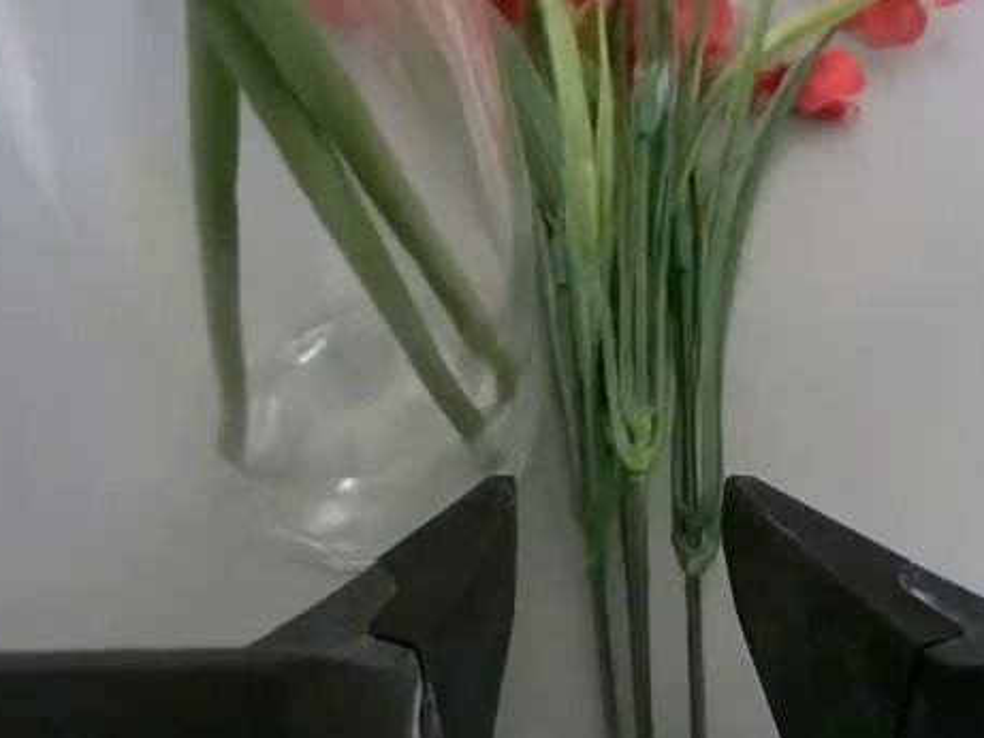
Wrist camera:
What move in the gripper's own frame would carry the fingertips to the green stem at <218, 274>? Answer in a sentence.

The three-part move needed to put the fingertips on the green stem at <218, 274> is 3 in to the left, 1 in up and 2 in forward.

